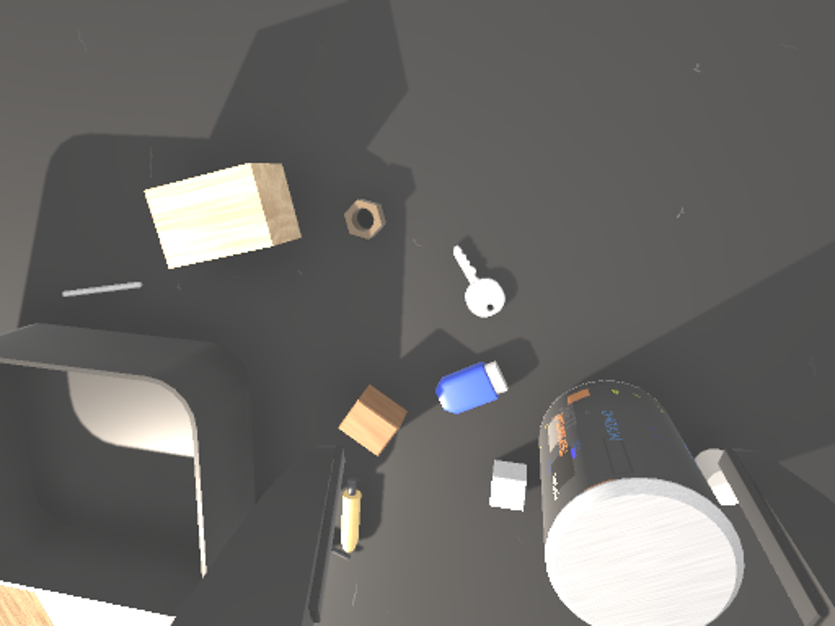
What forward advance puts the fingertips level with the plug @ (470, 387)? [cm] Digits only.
15.0
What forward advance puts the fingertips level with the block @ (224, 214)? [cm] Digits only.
18.2
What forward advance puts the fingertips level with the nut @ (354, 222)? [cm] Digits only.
19.9
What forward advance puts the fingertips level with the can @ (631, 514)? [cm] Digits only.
4.6
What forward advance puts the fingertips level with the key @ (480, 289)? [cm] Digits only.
17.7
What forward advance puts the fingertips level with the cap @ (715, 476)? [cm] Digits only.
10.5
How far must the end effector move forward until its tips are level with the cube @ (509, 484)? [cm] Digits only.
11.9
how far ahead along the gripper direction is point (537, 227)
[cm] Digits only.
18.8
